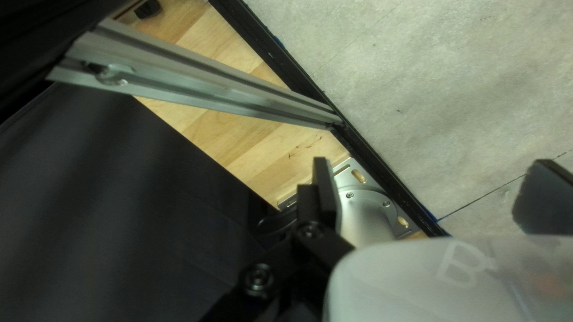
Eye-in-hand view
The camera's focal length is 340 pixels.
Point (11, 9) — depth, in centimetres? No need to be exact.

9 centimetres

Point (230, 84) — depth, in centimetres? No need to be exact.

18 centimetres

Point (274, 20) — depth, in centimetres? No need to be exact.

33 centimetres

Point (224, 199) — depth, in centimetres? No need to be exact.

57 centimetres

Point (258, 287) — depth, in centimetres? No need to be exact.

9 centimetres

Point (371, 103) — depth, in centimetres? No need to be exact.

39 centimetres

